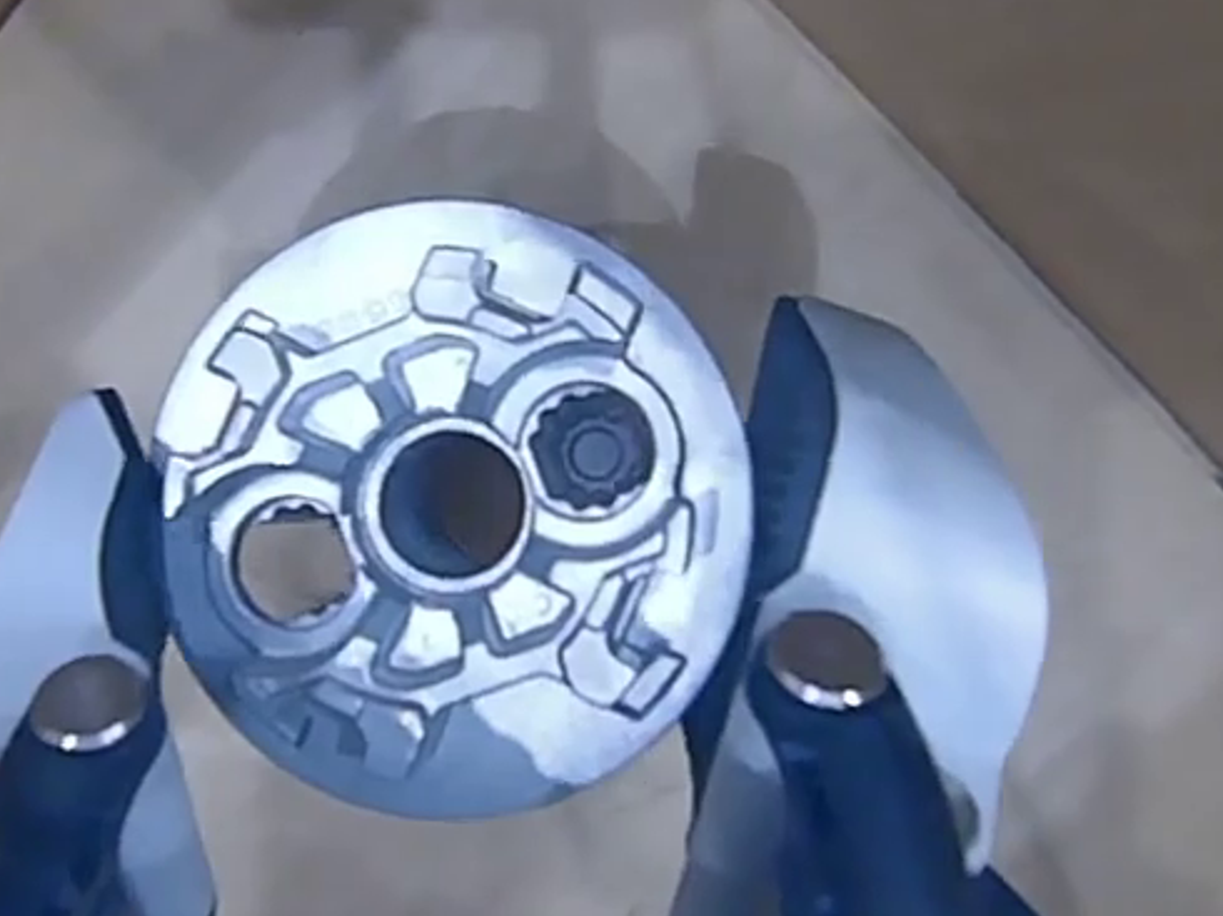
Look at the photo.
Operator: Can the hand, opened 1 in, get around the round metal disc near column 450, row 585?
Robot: nope
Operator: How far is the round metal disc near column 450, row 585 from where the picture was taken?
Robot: approximately 4.1 in
